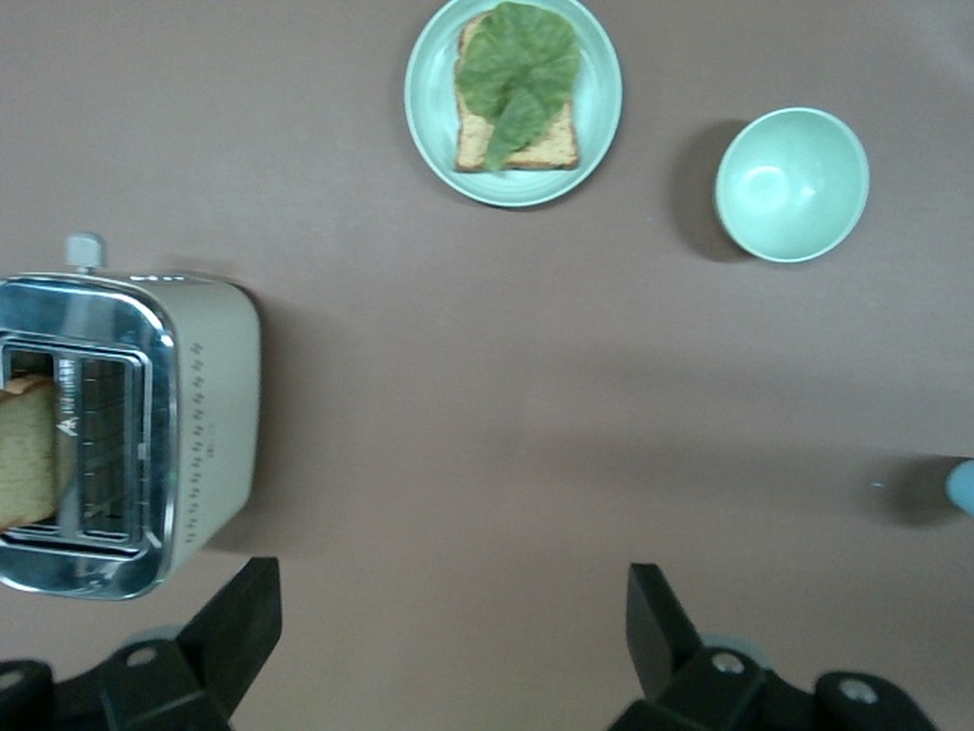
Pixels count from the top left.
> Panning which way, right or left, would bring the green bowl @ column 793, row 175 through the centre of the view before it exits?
right
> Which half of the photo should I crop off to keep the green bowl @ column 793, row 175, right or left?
left
